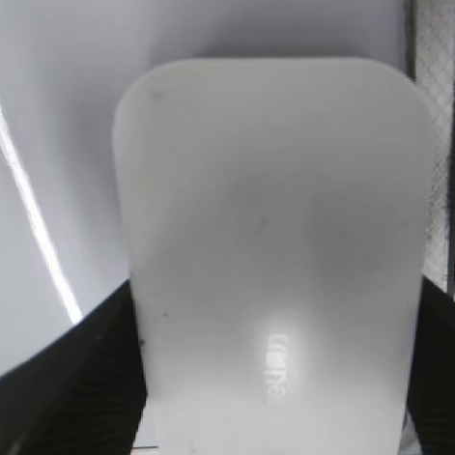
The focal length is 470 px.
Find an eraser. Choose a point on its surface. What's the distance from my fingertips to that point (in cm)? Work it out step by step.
Where the fingertips would meet: at (274, 305), depth: about 12.1 cm
Eraser: at (277, 184), depth: about 9.2 cm
Forward = object depth - fingertip depth = 9.2 - 12.1 = -2.9 cm
Right of the fingertips: about 0.1 cm
Down from the fingertips: about -3.0 cm
Distance = sqrt(forward^2 + right^2 + down^2) = sqrt((-2.9)^2 + 0.1^2 + (-3.0)^2) = 4.2 cm
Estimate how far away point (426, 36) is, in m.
0.11
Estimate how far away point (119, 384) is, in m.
0.09
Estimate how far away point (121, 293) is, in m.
0.10
